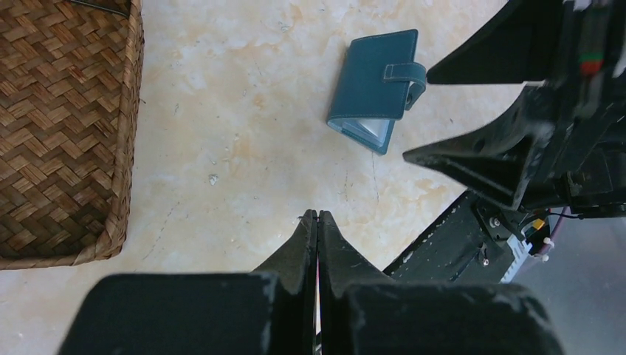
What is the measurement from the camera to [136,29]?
0.185 metres

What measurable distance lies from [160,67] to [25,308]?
190 mm

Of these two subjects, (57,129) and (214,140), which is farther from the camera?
(214,140)

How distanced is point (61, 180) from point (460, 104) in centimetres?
44.3

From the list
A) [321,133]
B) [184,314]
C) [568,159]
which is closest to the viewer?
[184,314]

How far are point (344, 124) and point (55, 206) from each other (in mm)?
241

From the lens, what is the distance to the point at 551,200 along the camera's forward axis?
0.394m

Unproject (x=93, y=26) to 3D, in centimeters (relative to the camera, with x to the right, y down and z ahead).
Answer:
(-17.1, -11.4, 23.9)

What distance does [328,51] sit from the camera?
1.129 ft

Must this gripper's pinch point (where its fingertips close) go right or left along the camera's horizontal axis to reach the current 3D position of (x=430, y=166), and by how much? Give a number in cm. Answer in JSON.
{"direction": "right", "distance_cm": 7.9}

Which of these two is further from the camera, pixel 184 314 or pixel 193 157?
pixel 193 157

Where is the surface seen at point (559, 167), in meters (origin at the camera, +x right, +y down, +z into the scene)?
(0.132, -0.005, 0.172)

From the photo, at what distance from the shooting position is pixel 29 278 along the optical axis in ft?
0.657

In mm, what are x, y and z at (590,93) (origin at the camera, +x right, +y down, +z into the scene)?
(105, -32, 122)

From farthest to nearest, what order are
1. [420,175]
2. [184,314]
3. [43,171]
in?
[420,175] → [43,171] → [184,314]

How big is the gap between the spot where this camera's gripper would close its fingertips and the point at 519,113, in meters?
0.097

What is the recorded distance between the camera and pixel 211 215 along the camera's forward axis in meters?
0.259

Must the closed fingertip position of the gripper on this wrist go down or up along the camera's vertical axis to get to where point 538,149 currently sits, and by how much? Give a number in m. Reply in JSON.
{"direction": "up", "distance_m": 0.031}

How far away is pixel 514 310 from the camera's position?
32 mm

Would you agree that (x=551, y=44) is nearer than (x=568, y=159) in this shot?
No

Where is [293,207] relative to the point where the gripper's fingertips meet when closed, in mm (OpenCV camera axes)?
(-23, 8, 145)

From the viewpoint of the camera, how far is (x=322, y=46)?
0.342 meters

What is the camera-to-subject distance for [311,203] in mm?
303

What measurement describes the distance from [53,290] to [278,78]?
0.239 metres

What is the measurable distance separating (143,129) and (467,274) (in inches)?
14.71

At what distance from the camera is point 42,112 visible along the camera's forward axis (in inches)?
8.51

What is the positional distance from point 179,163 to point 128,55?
96mm
